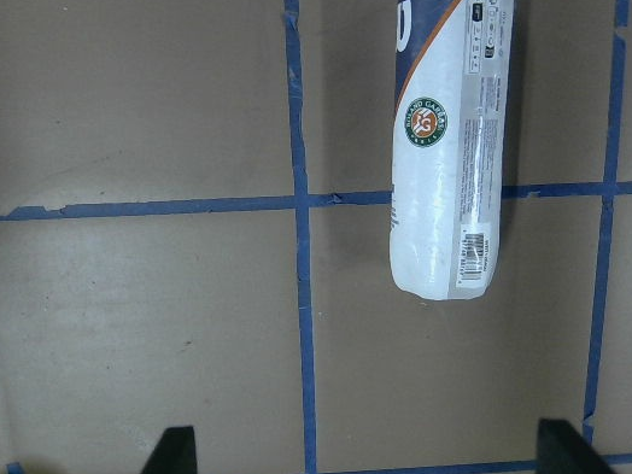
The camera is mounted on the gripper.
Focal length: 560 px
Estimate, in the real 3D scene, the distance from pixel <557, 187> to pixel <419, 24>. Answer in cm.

Somewhere around 17.7 centimetres.

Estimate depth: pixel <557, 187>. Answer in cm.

42.6 centimetres.

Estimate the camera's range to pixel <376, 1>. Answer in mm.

I'd estimate 391 millimetres.

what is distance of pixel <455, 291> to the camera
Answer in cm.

Somewhere near 36.8 centimetres.

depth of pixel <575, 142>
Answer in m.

0.418 metres or so.

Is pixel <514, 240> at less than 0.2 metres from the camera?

nope

